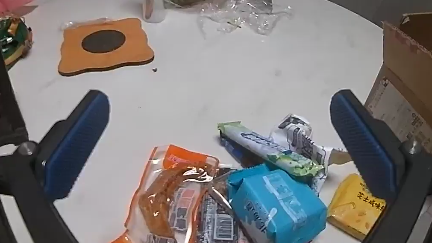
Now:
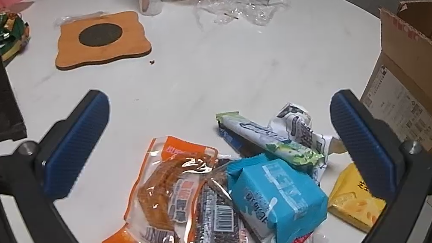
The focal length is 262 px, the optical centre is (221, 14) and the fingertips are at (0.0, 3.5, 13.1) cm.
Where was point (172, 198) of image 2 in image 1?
[173, 206]
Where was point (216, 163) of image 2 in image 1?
[217, 173]
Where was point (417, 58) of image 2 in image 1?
[418, 71]
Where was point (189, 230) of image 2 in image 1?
[190, 238]
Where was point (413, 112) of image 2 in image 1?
[414, 124]
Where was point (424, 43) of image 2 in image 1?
[425, 57]
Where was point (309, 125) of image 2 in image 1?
[309, 136]
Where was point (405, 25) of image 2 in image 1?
[407, 38]
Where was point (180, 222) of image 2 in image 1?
[180, 230]
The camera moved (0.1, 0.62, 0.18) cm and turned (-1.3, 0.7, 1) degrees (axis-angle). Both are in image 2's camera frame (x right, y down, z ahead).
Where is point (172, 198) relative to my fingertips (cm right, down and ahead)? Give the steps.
Match in image 1: (173, 206)
Lens distortion: too large to triangulate
Estimated depth ≈ 21.5 cm
Right of the camera ≈ -4.9 cm
Down from the camera ≈ 18.6 cm
From the fingertips = (right, down, depth) − fingertips = (-4.9, 18.6, 21.5) − (0.0, 3.5, 13.1) = (-4.9, 15.1, 8.4) cm
Between the fingers? no
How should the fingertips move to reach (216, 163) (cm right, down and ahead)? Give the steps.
Match in image 1: (217, 173)
Lens distortion: too large to triangulate
Estimated depth ≈ 26.3 cm
Right of the camera ≈ -0.5 cm
Down from the camera ≈ 16.9 cm
From the fingertips = (right, down, depth) − fingertips = (-0.5, 16.9, 26.3) − (0.0, 3.5, 13.1) = (-0.5, 13.4, 13.2) cm
Between the fingers? no
